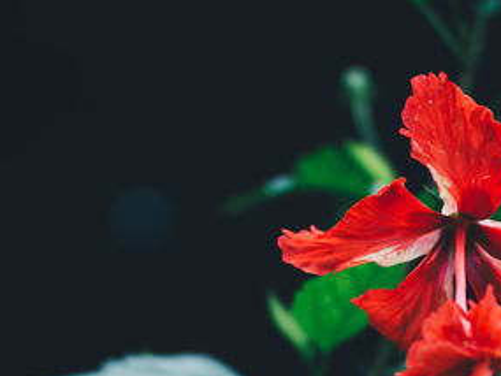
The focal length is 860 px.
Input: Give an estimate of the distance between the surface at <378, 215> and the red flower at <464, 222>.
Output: Looks like 3.1 cm.
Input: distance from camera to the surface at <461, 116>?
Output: Approximately 24.9 cm.
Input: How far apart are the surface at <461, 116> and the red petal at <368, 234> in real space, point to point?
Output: Roughly 4.5 cm.
